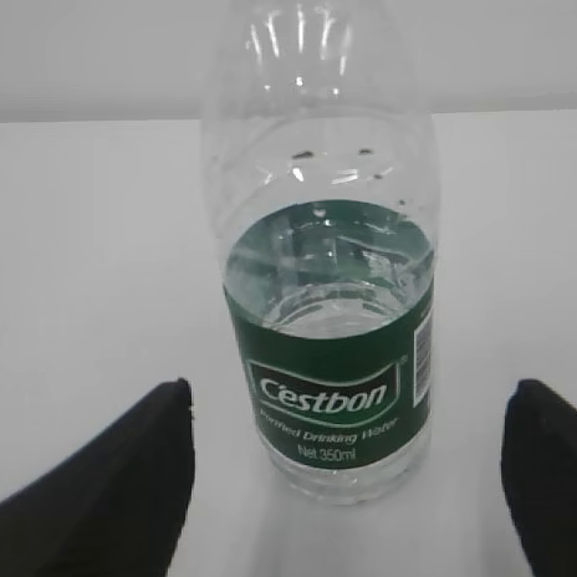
Project the fingertip-to-bottle vector onto the approach axis: how long is it? (in metres) Answer in JSON.
Answer: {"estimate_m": 0.353}
Which direction, left or right, aligns the end effector with the bottle? Answer in JSON.
Answer: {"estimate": "right"}
